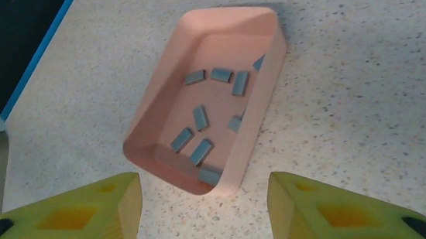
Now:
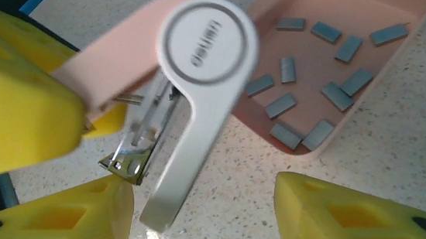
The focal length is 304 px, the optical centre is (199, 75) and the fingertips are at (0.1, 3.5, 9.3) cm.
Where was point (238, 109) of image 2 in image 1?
[170, 167]
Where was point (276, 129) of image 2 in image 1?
[202, 173]
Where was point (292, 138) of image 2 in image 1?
[214, 177]
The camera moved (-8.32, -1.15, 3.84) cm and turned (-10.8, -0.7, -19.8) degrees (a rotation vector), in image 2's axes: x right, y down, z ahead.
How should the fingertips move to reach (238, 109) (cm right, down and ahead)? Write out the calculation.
Same point in image 1: (170, 167)
Lens distortion: small
Corrected for the turn = (170, 167) rotated by (10.8, 0.7, 19.8) degrees = (156, 94)
Shift in x = 156 - 238 = -82 px
Pixels from centre = 156 - 199 = -43 px
Depth = (focal length * move right - pixels from centre * move ahead) / shift = (304 * (-8.32) - (-43) * 3.84) / (-82) = (-2529.28 - (-165.12)) / (-82) = -2364.16 / (-82) = 28.8 cm
Right of the camera = (x - centre x) * depth / focal length = (238 - 199) * 28.8 / 304 = 3.7 cm
Down from the camera = (y - centre y) * depth / focal length = (109 - 75) * 28.8 / 304 = 3.2 cm
Offset = (right, down, depth) - fingertips = (3.7, 3.2, 28.8) - (0.1, 3.5, 9.3) = (3.6, -0.3, 19.5) cm
Is that point where the fingertips would close? no
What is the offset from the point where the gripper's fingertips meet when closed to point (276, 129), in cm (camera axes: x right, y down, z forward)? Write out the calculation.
Same point in image 1: (202, 173)
Lens distortion: small
Corrected for the turn = (202, 173) rotated by (10.8, 0.7, 19.8) degrees = (183, 110)
Shift in x = 183 - 276 = -93 px
Pixels from centre = 183 - 199 = -16 px
Depth = (focal length * move right - pixels from centre * move ahead) / shift = (304 * (-8.32) - (-16) * 3.84) / (-93) = (-2529.28 - (-61.44)) / (-93) = -2467.84 / (-93) = 26.5 cm
Right of the camera = (x - centre x) * depth / focal length = (276 - 199) * 26.5 / 304 = 6.7 cm
Down from the camera = (y - centre y) * depth / focal length = (129 - 75) * 26.5 / 304 = 4.7 cm
Offset = (right, down, depth) - fingertips = (6.7, 4.7, 26.5) - (0.1, 3.5, 9.3) = (6.6, 1.2, 17.2) cm
Is that point where the fingertips would close? no
